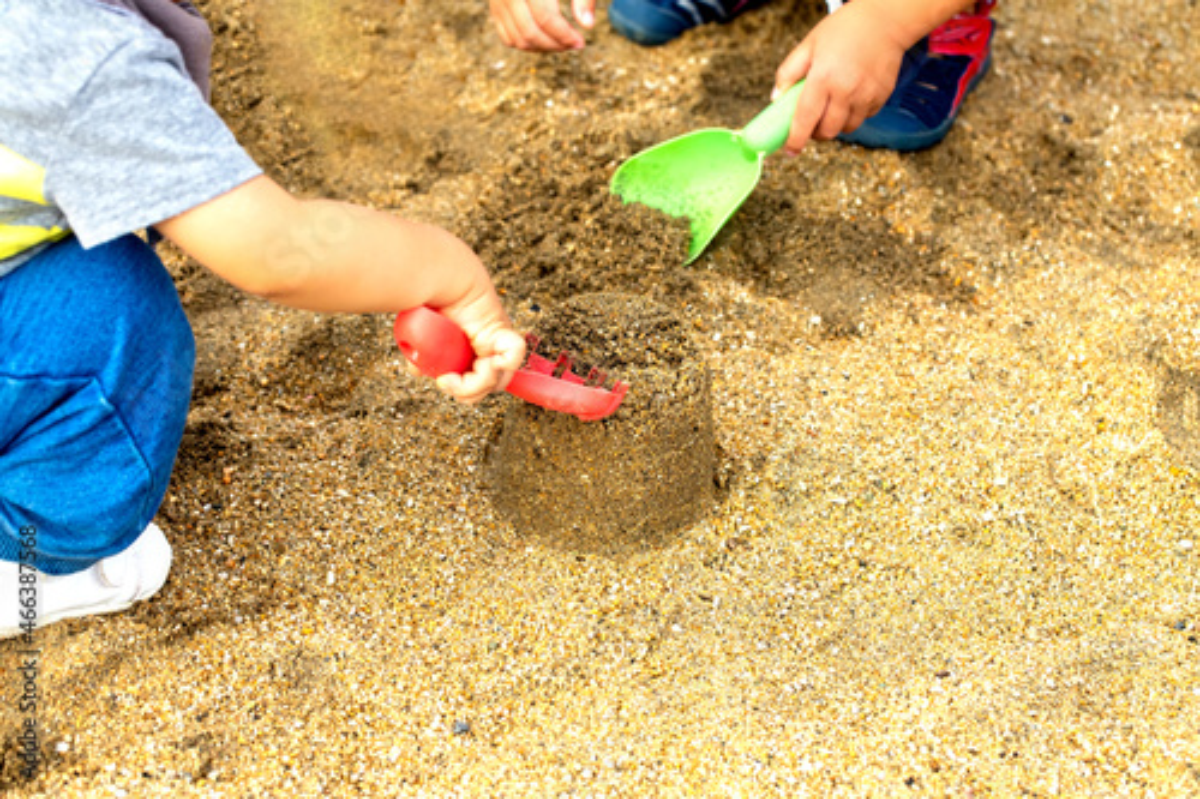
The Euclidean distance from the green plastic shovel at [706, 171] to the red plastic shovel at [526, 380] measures 0.42 m.
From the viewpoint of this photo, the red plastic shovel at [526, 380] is 1.15 m away.
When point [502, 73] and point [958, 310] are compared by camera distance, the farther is point [502, 73].
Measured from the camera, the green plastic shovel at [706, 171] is 1.50 m away.
